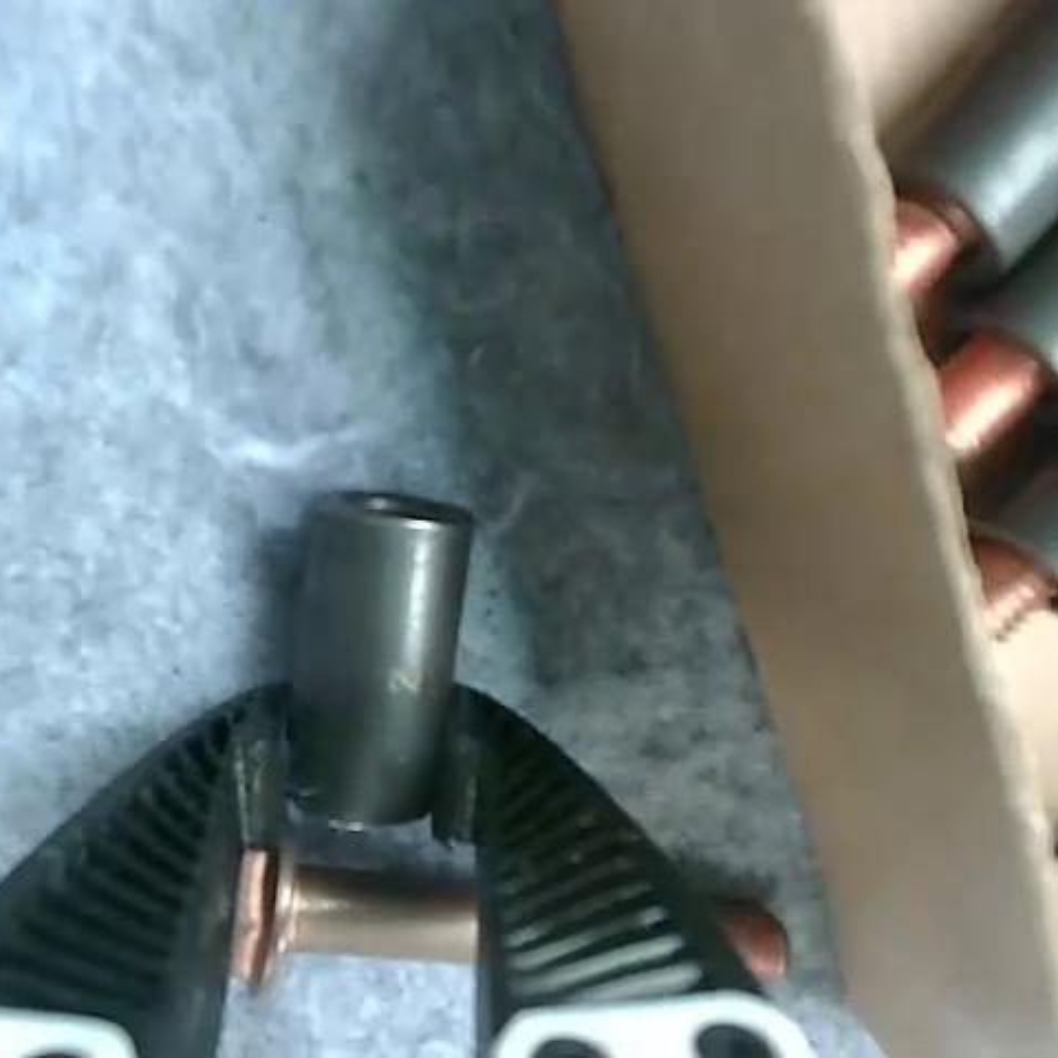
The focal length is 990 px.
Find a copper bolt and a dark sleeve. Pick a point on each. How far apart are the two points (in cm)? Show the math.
Copper bolt: at (386, 909), depth ≈ 11.9 cm
Dark sleeve: at (382, 616), depth ≈ 10.2 cm
Difference in the image plane ≈ 3.6 cm
Depth difference = 11.9 − 10.2 = 1.7 cm
Straight-line distance = √(difference in the image plane² + depth difference²) = √(3.6² + 1.7²) = 4.0 cm
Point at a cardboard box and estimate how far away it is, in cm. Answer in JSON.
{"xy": [759, 441], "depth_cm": 9.7}
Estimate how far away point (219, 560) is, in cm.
11.5
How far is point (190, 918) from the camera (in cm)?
8.6
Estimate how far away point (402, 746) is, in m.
0.11
